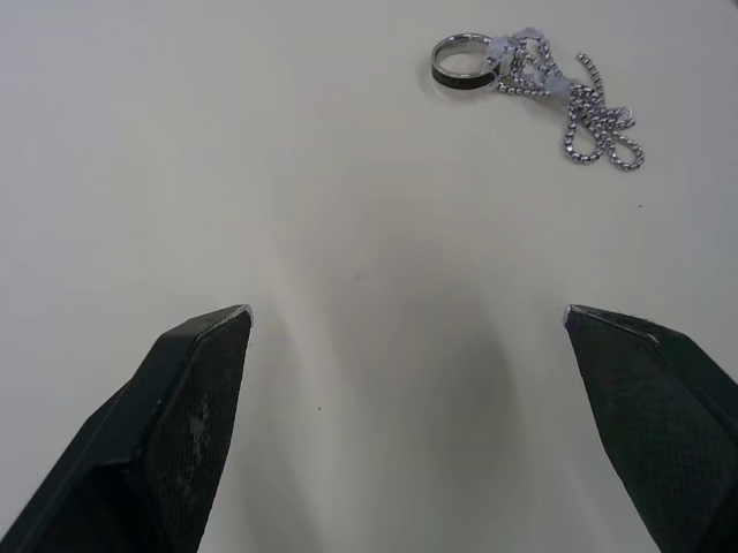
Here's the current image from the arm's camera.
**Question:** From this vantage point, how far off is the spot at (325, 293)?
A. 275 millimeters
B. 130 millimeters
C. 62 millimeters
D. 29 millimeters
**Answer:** B

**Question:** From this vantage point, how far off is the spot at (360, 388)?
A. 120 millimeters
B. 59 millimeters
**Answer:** A

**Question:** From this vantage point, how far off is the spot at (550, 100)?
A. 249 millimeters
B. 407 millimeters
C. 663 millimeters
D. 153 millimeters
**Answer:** D

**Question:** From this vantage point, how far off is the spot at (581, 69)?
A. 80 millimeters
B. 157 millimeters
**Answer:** B

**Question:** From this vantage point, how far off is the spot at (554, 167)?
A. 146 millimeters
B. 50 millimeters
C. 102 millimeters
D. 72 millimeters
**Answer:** A

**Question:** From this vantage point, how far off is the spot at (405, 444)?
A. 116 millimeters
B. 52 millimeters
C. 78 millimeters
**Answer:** A

